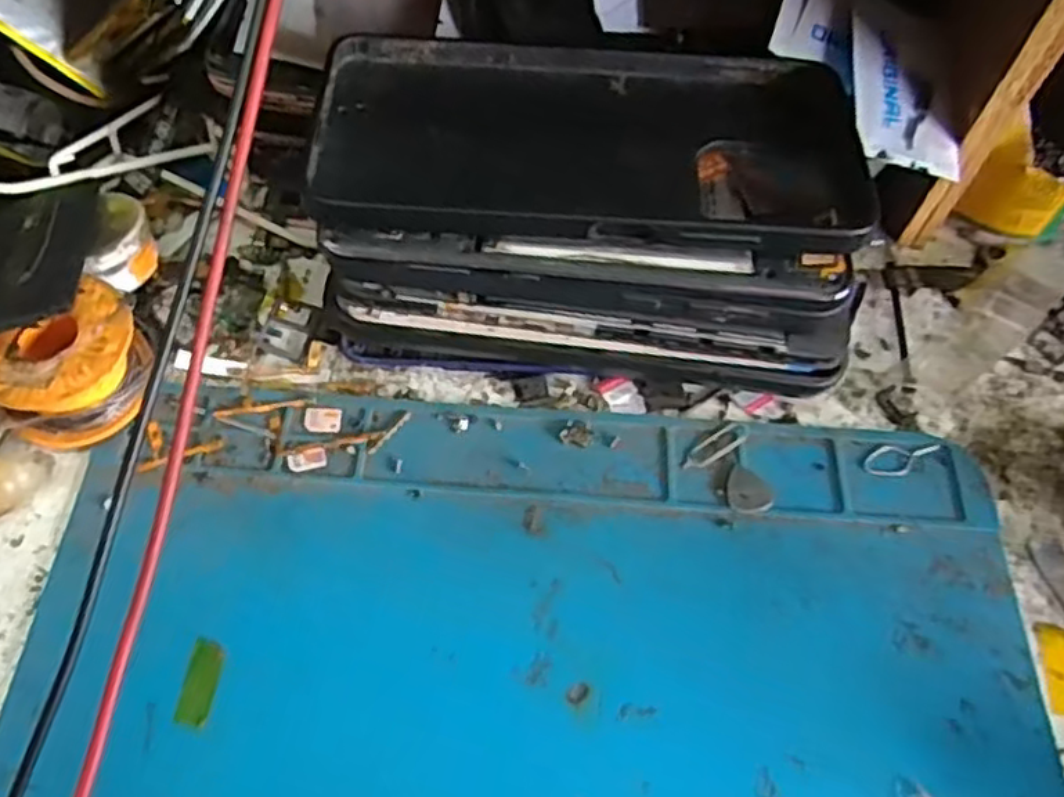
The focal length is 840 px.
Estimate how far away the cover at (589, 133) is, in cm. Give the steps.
Endpoints: (312, 129), (865, 161)
True size ≈ 17.2 cm
Size in the image = √((865 − 312)² + (161 − 129)²) = 554 px
Distance from the camera = focal length × true size ÷ size in the image = 840 × 17.2 ÷ 554 = 26.1 cm
